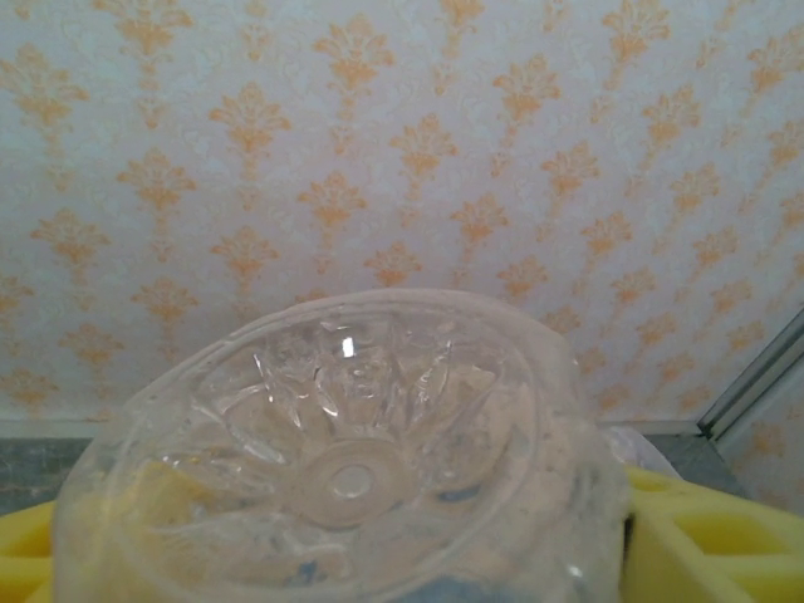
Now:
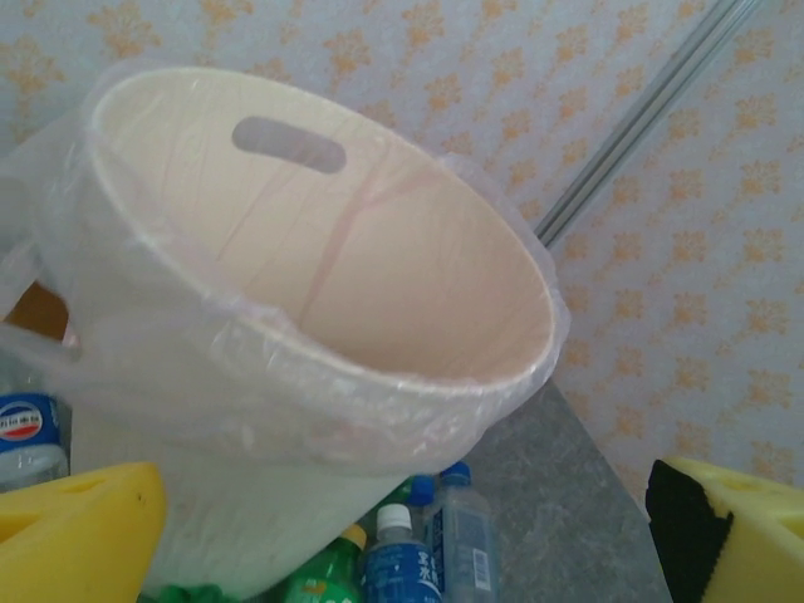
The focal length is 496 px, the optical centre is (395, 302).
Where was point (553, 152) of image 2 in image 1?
[778, 266]
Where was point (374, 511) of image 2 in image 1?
out of view
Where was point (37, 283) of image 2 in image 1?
out of view
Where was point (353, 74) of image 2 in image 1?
[489, 238]
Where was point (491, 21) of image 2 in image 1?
[664, 145]
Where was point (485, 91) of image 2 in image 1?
[665, 219]
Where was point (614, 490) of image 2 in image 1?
out of view
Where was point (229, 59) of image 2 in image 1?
[348, 254]
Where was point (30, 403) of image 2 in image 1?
out of view
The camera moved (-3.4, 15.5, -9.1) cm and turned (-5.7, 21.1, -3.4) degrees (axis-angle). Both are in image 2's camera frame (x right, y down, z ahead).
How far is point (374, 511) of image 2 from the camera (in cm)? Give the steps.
Same point in image 1: out of view, so can't triangulate
Estimated depth ≈ 45.6 cm
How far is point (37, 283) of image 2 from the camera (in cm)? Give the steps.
Same point in image 1: out of view, so can't triangulate
Estimated depth ≈ 24.2 cm
